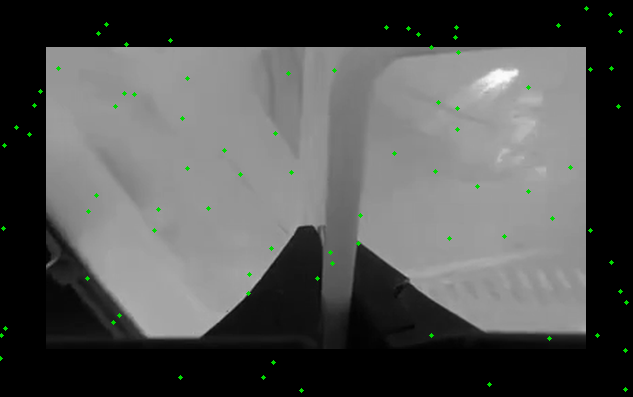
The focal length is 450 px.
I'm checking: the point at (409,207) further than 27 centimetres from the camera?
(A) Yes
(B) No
B
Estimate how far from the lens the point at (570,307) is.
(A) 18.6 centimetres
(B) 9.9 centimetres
A
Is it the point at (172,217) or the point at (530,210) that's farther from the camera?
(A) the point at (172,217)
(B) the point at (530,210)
A
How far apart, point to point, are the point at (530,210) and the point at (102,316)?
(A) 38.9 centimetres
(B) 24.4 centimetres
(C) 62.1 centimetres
B
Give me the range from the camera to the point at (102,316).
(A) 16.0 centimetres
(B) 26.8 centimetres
B
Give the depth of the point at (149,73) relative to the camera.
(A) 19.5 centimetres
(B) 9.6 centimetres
A
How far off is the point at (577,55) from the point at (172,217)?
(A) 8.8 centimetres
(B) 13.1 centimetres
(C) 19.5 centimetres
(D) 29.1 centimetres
C
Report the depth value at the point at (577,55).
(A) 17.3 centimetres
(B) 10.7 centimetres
A
